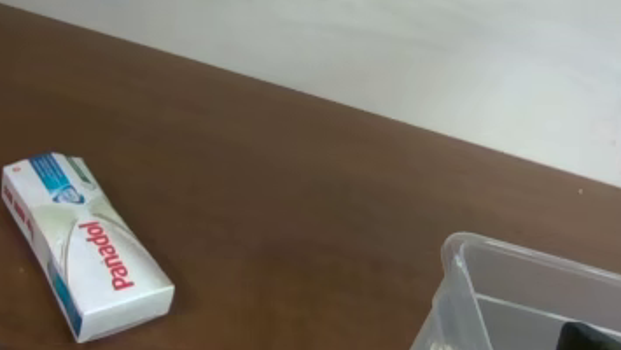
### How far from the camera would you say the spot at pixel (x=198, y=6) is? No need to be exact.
Estimated at 0.57m.

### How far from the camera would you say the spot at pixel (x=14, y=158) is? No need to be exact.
Estimated at 0.37m.

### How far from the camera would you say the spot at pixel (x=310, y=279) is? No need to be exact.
Estimated at 0.38m.

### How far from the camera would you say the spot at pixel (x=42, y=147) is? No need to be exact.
Estimated at 0.39m.

